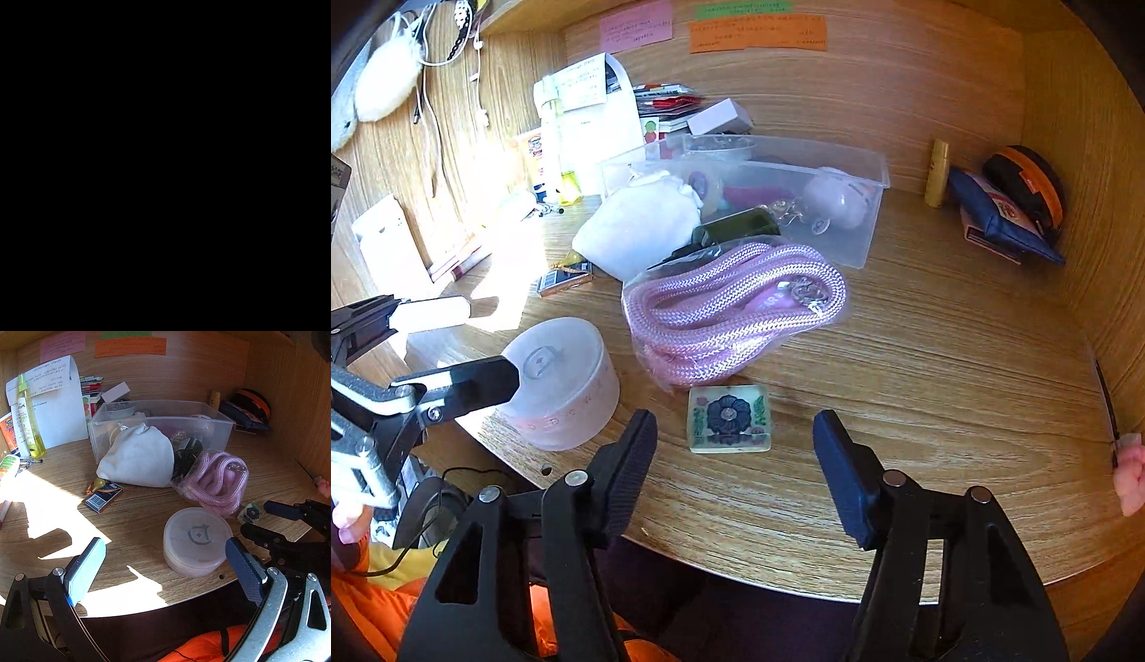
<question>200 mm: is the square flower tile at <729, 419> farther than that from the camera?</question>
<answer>No.</answer>
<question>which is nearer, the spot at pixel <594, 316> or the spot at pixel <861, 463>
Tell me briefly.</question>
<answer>The spot at pixel <861, 463>.</answer>
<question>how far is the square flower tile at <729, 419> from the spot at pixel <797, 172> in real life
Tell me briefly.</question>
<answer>169 mm</answer>
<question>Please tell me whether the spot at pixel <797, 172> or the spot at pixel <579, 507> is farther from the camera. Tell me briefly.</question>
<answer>The spot at pixel <797, 172> is the farther one.</answer>
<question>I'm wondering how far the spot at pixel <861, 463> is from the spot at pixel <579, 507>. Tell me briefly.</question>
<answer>approx 75 mm</answer>
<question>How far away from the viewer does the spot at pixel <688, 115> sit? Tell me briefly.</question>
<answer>About 372 mm.</answer>
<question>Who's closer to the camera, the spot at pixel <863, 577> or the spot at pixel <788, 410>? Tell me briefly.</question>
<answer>The closer one is the spot at pixel <863, 577>.</answer>
